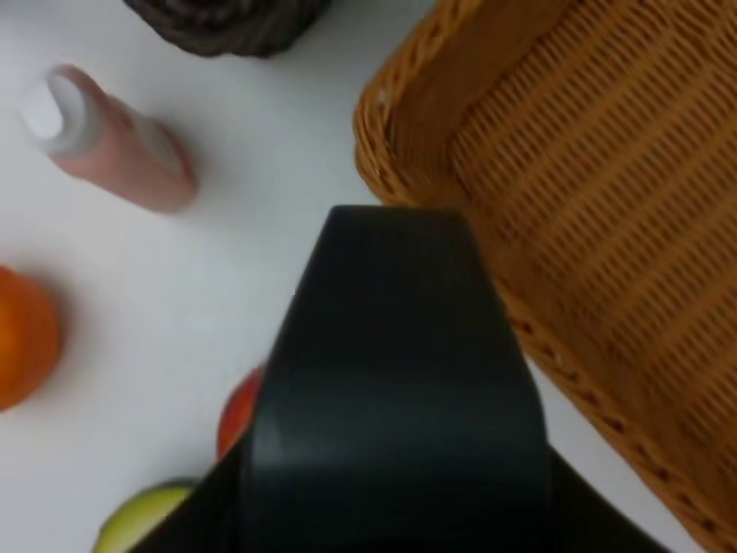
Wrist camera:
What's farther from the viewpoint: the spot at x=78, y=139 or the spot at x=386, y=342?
spot at x=78, y=139
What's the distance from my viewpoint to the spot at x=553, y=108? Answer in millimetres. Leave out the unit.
342
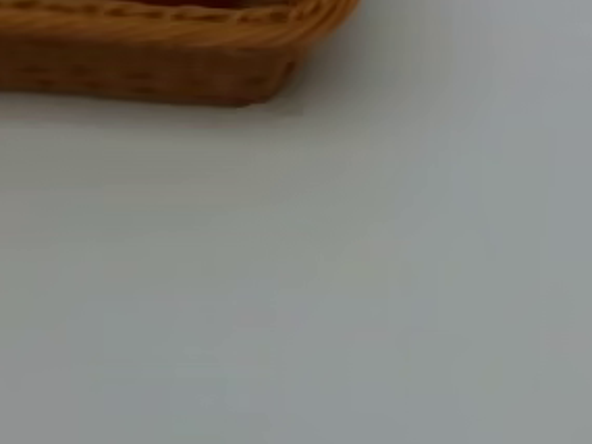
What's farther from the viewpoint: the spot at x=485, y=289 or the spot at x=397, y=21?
spot at x=397, y=21
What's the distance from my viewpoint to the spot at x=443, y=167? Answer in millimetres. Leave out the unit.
556
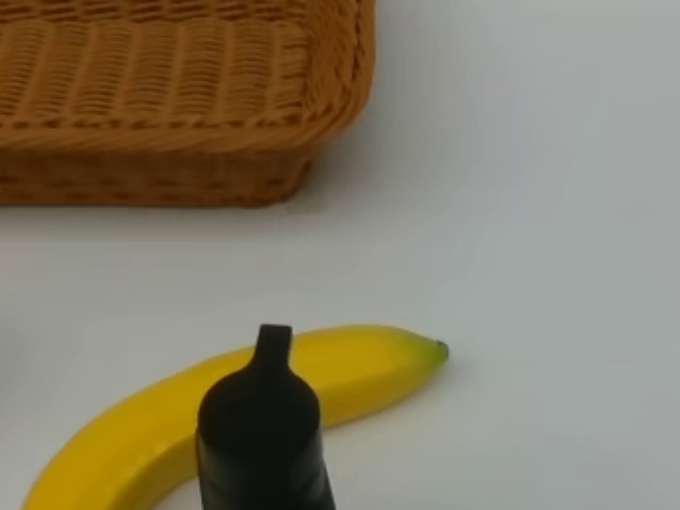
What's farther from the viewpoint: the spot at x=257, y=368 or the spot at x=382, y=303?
spot at x=382, y=303
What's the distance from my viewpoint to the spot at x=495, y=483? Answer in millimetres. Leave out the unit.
456
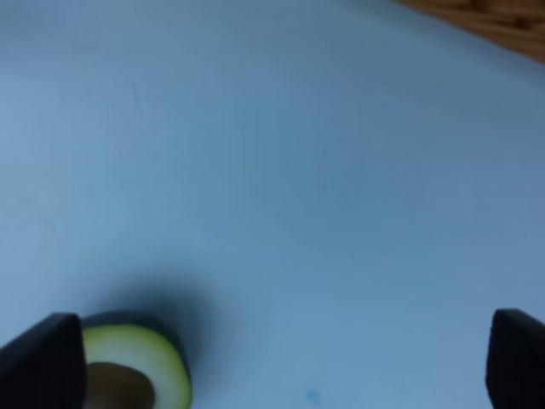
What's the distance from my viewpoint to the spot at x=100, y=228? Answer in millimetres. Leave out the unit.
242
